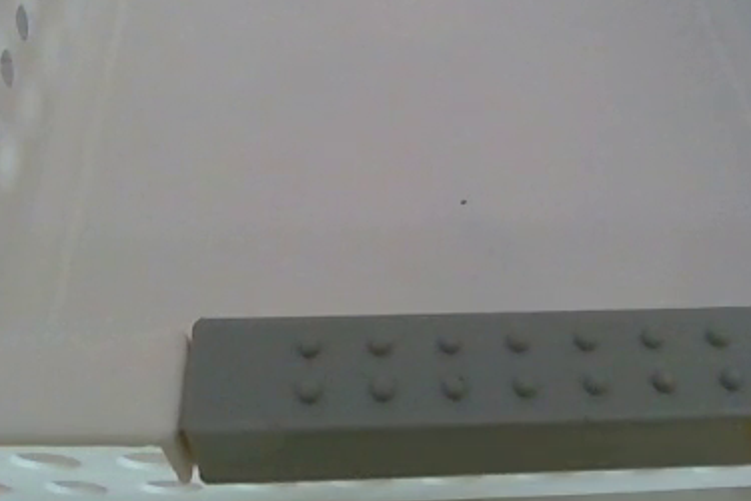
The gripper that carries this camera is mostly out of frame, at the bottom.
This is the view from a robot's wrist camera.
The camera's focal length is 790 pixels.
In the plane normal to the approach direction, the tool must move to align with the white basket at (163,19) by 58 millimeters to the left and 22 millimeters up.
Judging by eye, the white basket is 210 millimeters from the camera.
